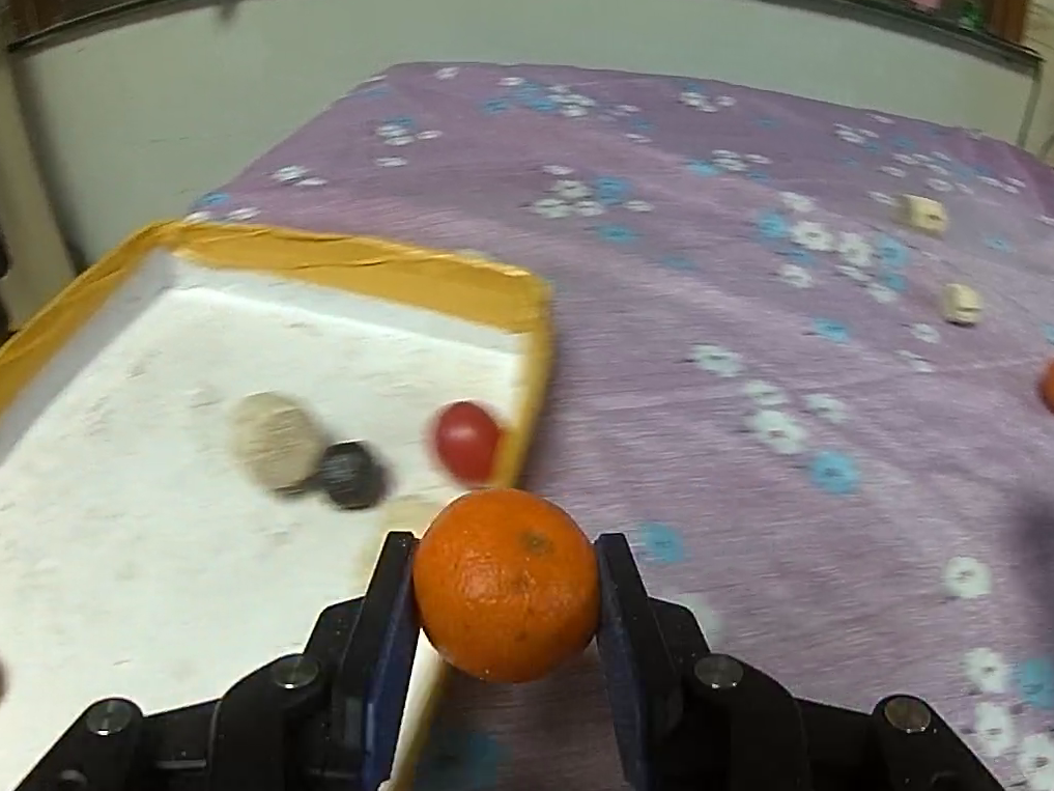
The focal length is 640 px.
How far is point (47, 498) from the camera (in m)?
0.206
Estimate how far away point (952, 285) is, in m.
0.299
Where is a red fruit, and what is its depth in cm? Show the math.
Location: (464, 439)
Edges: (453, 478), (476, 404)
Apparent size = sqrt((476 - 453)^2 + (478 - 404)^2) = 77 px
True size: about 2.7 cm
Depth = focal length * true size / apparent size = 640 * 2.7 / 77 = 22.4 cm
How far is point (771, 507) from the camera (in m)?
0.219
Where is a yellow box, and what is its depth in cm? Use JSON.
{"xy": [348, 252], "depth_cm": 28.3}
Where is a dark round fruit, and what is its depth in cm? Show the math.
Location: (350, 475)
Edges: (315, 475), (387, 475)
Apparent size = 387 - 315 = 72 px
True size: about 2.5 cm
Depth = focal length * true size / apparent size = 640 * 2.5 / 72 = 22.2 cm
